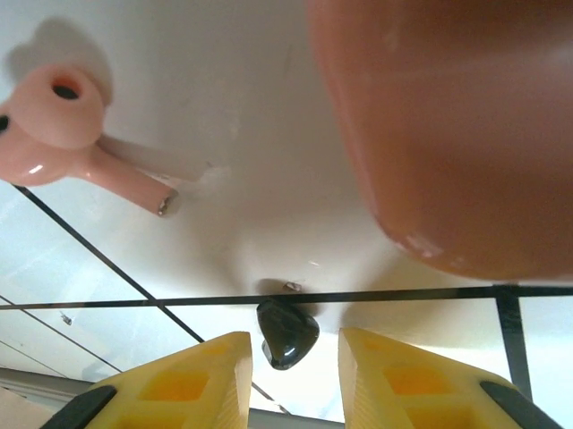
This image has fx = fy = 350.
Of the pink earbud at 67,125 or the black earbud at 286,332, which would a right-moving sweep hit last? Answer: The black earbud.
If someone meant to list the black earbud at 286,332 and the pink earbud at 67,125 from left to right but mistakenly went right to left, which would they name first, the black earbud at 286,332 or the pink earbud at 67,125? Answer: The black earbud.
